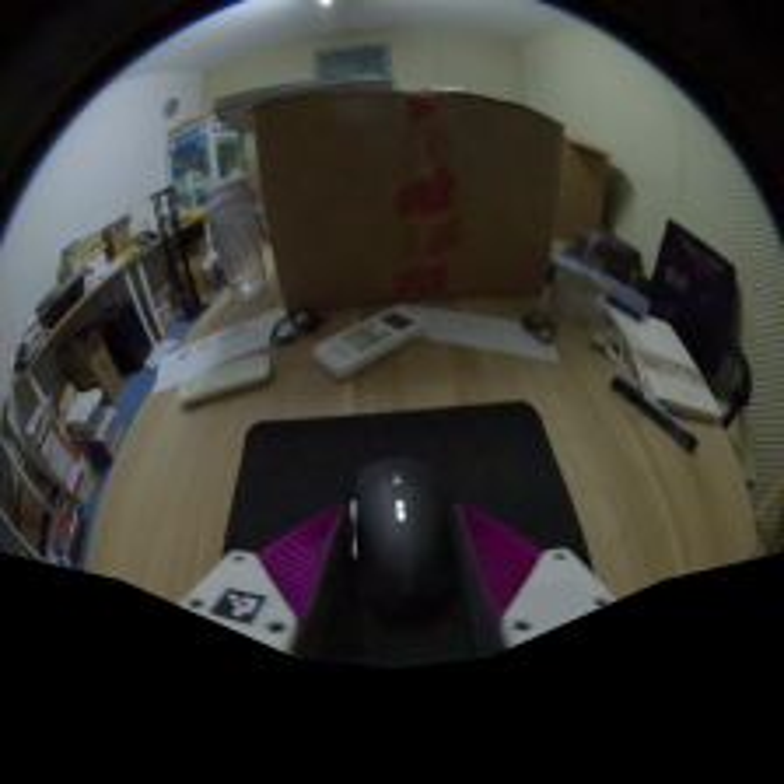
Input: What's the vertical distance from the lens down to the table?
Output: 8.0 inches
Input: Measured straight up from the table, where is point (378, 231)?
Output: 4.5 inches
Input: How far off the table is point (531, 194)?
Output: 6.8 inches
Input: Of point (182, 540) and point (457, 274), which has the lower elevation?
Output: point (182, 540)
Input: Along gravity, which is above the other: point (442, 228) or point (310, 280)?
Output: point (442, 228)
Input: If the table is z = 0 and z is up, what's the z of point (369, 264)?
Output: 2.7 inches
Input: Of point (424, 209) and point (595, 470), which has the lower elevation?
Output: point (595, 470)
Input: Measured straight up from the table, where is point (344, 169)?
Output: 7.8 inches
